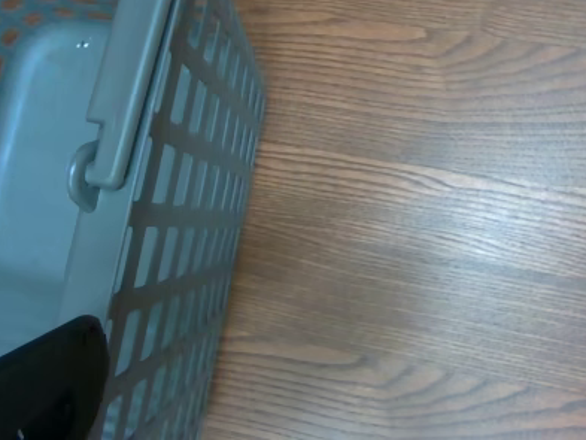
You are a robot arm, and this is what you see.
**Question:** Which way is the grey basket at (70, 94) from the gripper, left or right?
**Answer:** left

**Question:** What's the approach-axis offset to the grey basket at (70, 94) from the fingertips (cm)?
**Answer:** roughly 35.8 centimetres

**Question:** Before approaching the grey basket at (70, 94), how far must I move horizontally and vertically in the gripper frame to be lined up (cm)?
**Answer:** left: 26.0 centimetres, down: 5.8 centimetres

